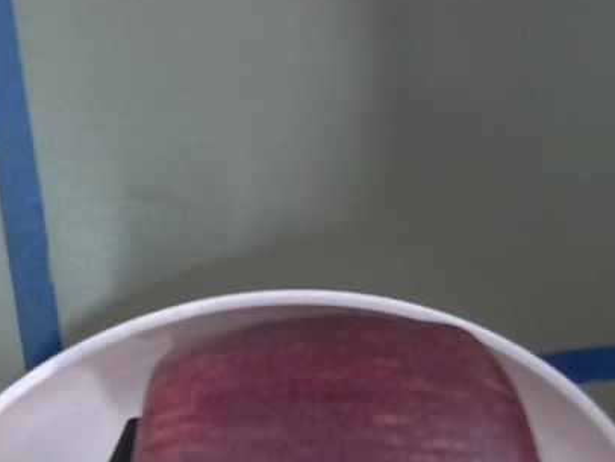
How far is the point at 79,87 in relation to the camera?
0.507 feet

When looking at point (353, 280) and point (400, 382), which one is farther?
point (353, 280)

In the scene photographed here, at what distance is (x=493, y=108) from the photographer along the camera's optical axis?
167 millimetres

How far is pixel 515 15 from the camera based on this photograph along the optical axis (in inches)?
6.43

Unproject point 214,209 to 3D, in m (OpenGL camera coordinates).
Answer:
(-0.021, 0.005, -0.163)

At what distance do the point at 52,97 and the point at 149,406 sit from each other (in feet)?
0.244

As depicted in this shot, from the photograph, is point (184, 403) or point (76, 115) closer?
point (184, 403)

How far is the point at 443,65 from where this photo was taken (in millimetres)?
163

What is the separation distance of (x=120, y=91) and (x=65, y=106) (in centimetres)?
1.2

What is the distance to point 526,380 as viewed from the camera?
16.0 cm

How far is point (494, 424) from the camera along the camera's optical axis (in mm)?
111

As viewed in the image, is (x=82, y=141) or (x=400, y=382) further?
(x=82, y=141)

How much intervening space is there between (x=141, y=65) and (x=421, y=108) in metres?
0.063

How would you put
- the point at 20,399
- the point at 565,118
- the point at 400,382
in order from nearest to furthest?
the point at 400,382 < the point at 20,399 < the point at 565,118

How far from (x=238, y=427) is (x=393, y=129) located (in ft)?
0.275

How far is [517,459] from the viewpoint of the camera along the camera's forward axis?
0.108 meters

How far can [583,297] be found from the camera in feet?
0.583

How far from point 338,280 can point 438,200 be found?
0.030 metres

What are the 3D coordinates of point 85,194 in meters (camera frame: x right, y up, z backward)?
(-0.050, 0.008, -0.159)

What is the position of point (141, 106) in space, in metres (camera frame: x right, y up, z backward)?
(-0.037, 0.027, -0.157)

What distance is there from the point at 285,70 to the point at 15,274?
77 millimetres

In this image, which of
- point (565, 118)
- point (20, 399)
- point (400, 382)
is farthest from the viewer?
point (565, 118)

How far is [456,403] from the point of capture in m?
0.111
